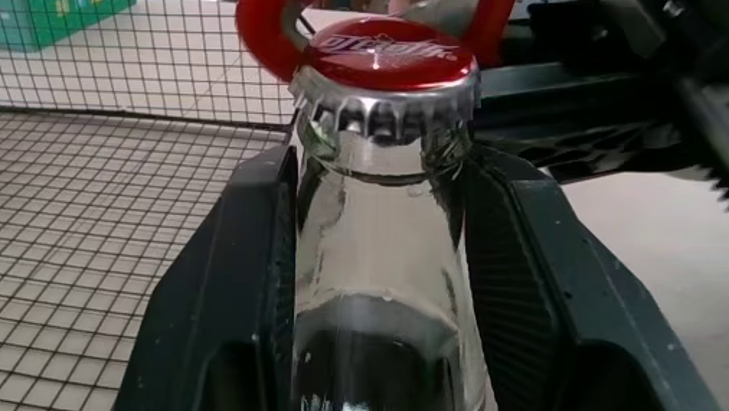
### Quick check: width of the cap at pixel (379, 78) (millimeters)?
The breadth of the cap at pixel (379, 78) is about 25 mm.

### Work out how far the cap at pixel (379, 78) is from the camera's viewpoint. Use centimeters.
Measured from the camera, the cap at pixel (379, 78) is 7 cm away.

